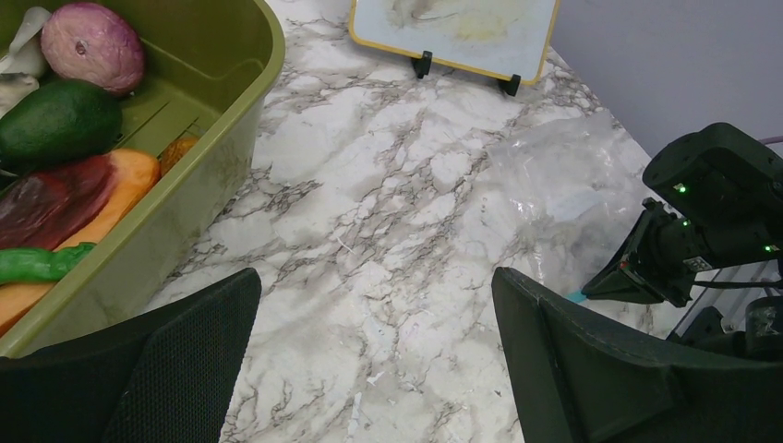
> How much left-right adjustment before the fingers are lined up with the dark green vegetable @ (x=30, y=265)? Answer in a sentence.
The lateral shift required before the jaws line up with the dark green vegetable @ (x=30, y=265) is 223 mm left.
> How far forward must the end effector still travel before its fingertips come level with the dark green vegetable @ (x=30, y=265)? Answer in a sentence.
Projected onto the approach axis, the distance from the fingertips to the dark green vegetable @ (x=30, y=265) comes to 63 mm.
